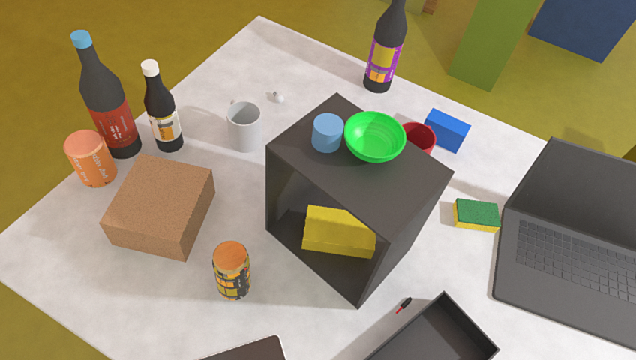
* **spatial distance the block at (447,130) to the box at (160,207):** 667 millimetres
* **3D distance between the laptop at (572,242) and the bottle at (161,109):** 917 millimetres
* **range the spot at (128,160) to the spot at (231,142):** 230 millimetres
* **greater camera distance (the spot at (549,232), the box at (160,207)):** The spot at (549,232)
